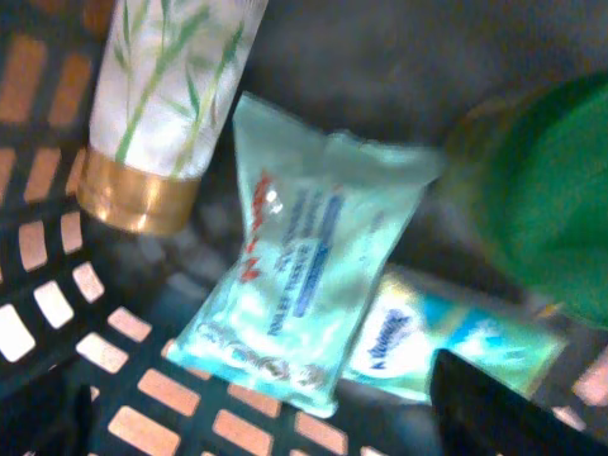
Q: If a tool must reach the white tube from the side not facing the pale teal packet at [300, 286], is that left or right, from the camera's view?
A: left
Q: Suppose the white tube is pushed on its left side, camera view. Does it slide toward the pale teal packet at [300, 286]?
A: yes
